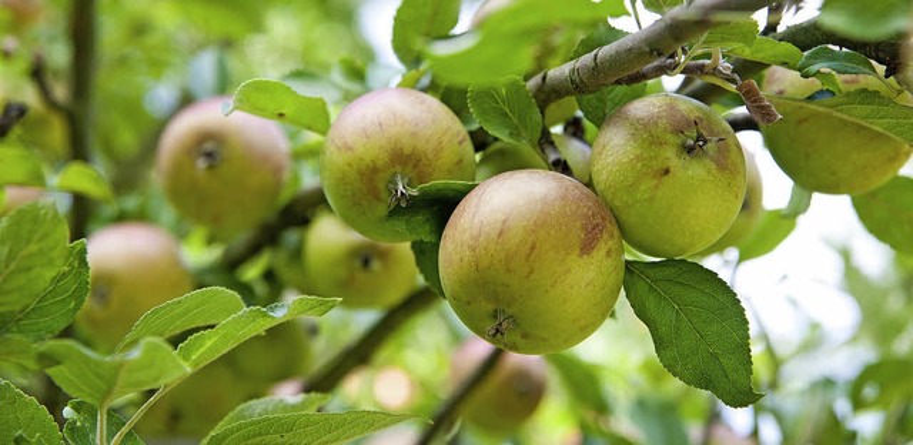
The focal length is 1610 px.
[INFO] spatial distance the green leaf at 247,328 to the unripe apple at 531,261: 10.6 cm.
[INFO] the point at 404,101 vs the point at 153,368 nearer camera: The point at 153,368.
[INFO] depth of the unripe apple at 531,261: 58.4 cm.
